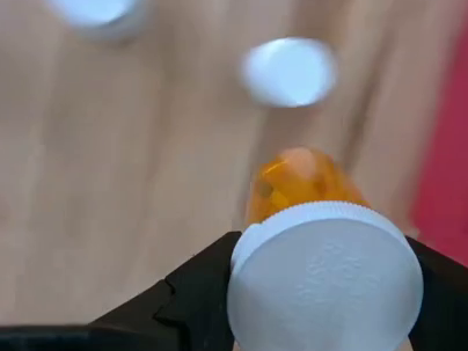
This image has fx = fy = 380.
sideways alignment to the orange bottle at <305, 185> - left 6 mm
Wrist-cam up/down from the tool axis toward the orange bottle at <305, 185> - up
